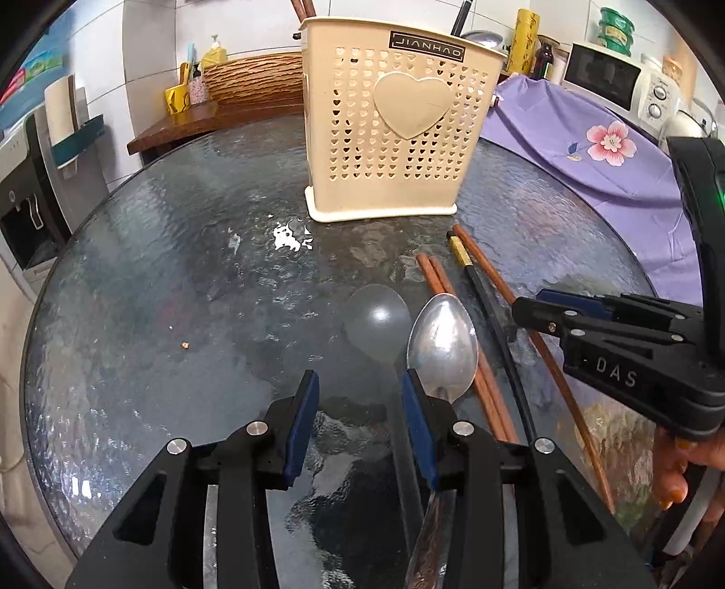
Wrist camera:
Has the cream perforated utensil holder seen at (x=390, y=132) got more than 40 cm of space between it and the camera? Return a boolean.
False
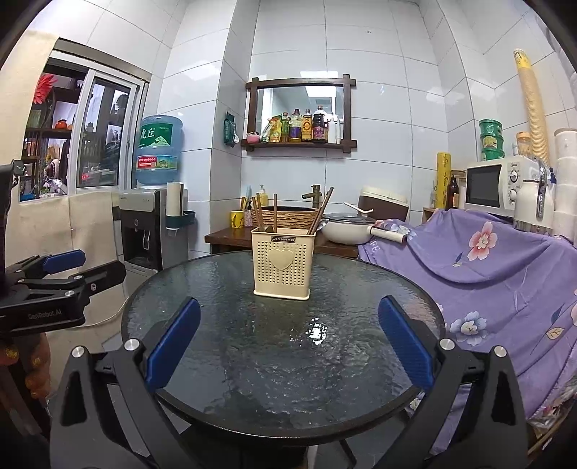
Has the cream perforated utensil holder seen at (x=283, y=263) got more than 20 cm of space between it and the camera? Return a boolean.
True
